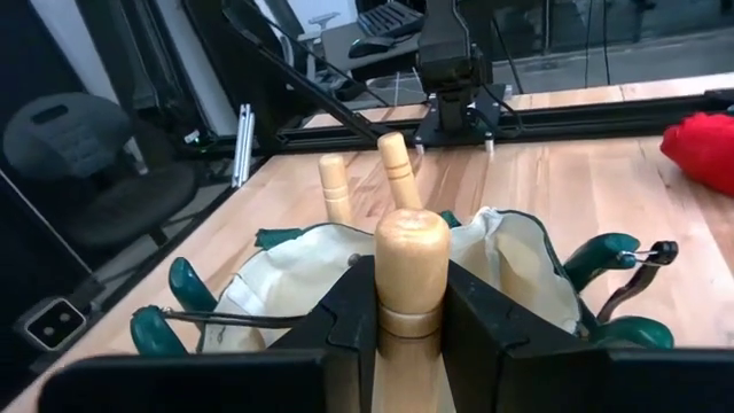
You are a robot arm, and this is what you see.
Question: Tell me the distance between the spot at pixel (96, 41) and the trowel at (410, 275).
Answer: approximately 319.4 centimetres

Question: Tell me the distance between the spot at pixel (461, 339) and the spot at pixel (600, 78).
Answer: approximately 343.0 centimetres

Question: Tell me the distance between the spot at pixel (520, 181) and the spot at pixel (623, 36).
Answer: approximately 369.5 centimetres

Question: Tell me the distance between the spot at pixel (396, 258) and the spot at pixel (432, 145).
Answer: approximately 52.9 centimetres

